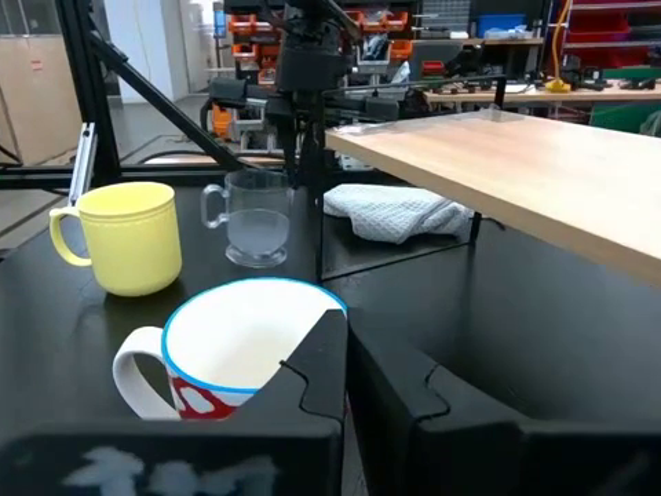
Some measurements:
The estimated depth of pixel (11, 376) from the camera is 31.3 cm.
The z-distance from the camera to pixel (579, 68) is 217.2 cm.
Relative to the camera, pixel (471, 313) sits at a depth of 39.9 cm.
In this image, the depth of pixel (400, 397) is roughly 6.3 cm.
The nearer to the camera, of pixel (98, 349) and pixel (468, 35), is pixel (98, 349).
